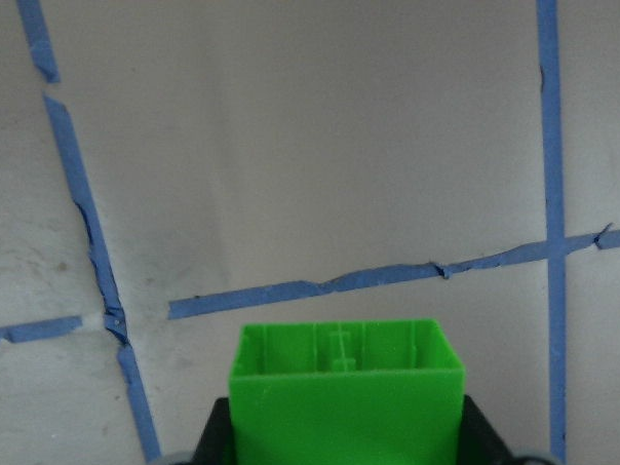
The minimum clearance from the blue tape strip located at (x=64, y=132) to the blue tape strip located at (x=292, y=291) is 2.2 centimeters.
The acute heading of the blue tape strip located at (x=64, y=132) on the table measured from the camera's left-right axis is 81 degrees.
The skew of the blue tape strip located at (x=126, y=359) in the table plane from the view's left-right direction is 81 degrees.
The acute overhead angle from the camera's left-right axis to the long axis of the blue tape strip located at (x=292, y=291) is 8 degrees.
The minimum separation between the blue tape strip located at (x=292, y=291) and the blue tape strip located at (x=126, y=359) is 2.7 centimeters.
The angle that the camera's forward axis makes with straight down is 13 degrees.
